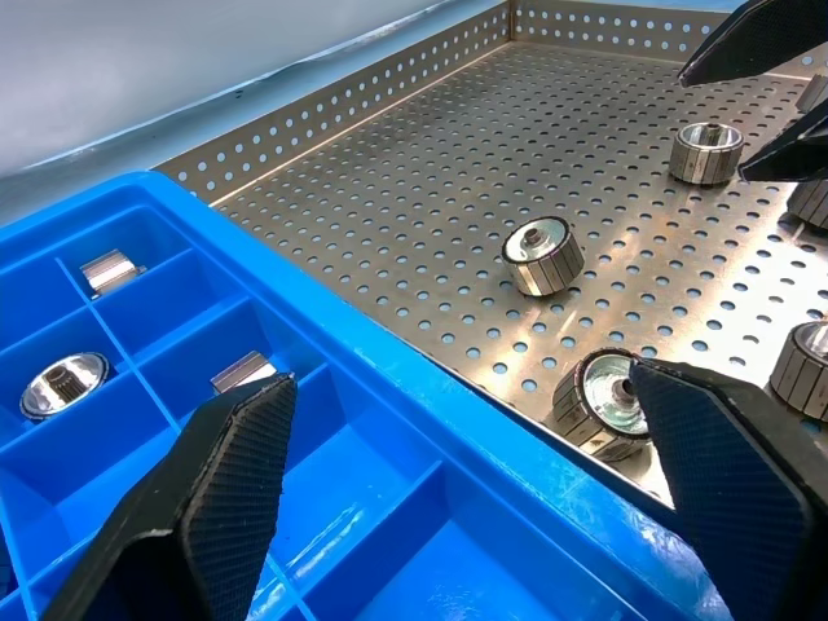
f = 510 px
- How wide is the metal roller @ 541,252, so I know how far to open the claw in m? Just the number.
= 0.036
